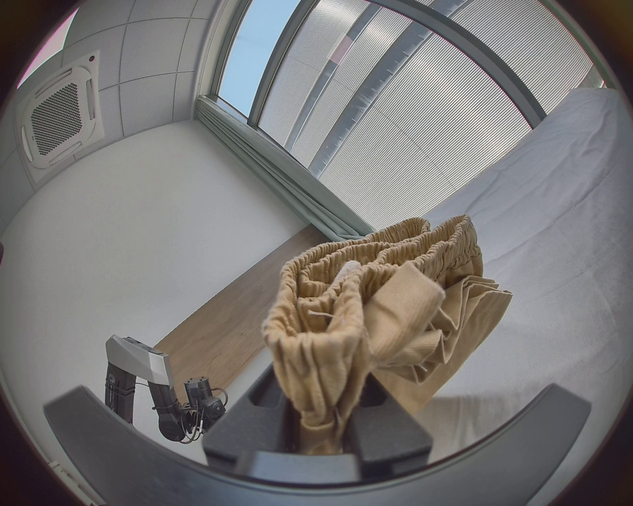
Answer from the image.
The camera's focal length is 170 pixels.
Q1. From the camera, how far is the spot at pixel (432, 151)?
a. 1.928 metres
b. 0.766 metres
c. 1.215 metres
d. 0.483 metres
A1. b. 0.766 metres

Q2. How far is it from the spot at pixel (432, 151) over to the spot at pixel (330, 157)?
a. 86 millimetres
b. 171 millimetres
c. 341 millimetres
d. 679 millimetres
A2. d. 679 millimetres

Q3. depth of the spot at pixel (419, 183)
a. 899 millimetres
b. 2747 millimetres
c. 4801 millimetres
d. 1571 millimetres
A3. a. 899 millimetres

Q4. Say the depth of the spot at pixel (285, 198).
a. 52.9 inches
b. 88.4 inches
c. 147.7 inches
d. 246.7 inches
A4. a. 52.9 inches

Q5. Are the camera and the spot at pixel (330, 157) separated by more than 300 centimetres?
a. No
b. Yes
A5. a. No

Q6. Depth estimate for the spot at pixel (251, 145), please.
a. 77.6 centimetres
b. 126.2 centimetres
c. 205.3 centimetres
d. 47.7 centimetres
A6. b. 126.2 centimetres

